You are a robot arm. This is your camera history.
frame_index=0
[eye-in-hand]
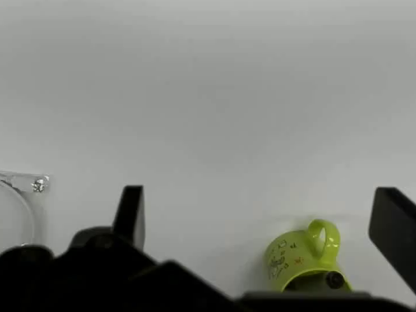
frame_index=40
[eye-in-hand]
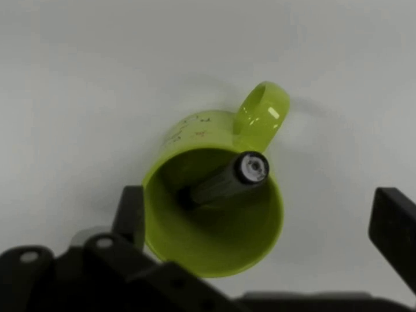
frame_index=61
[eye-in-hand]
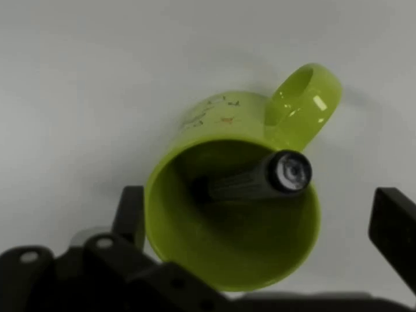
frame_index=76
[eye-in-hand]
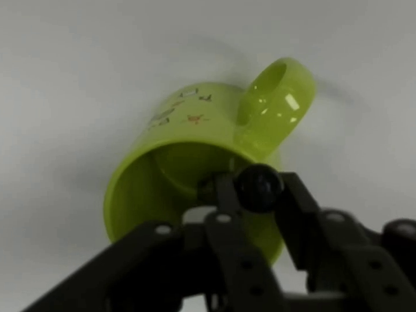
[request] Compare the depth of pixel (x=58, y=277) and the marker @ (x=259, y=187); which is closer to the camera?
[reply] the marker @ (x=259, y=187)
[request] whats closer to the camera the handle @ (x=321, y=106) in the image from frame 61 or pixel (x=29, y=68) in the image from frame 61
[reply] the handle @ (x=321, y=106) in the image from frame 61
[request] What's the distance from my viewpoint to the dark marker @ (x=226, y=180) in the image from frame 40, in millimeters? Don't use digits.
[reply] two hundred twenty-eight millimetres
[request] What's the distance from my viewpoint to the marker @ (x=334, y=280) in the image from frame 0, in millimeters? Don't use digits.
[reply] four hundred fifty-six millimetres
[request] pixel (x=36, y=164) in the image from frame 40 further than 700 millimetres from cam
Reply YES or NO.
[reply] NO
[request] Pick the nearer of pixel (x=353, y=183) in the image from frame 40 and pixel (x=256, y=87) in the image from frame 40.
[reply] pixel (x=256, y=87) in the image from frame 40
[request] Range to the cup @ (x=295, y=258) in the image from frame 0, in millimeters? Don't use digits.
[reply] four hundred ninety-nine millimetres
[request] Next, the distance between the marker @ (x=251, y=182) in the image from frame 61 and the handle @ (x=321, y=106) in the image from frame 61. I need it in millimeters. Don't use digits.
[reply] fifty-one millimetres
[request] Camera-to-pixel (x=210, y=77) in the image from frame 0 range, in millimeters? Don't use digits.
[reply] five hundred millimetres
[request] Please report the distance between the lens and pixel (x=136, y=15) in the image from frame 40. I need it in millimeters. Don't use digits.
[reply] three hundred two millimetres
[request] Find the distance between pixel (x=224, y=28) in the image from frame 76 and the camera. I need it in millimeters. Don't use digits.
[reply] two hundred forty-nine millimetres
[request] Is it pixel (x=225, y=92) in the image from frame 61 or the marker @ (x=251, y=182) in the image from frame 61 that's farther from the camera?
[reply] pixel (x=225, y=92) in the image from frame 61
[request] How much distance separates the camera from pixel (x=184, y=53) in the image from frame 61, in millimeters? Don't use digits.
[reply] two hundred seventy-two millimetres
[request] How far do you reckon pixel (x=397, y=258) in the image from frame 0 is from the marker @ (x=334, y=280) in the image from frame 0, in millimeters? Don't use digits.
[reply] three hundred thirty-two millimetres
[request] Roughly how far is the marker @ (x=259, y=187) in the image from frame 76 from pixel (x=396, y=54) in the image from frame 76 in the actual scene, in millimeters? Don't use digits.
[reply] one hundred forty-one millimetres
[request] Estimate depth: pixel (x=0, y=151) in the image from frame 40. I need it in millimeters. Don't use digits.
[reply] three hundred thirty-nine millimetres
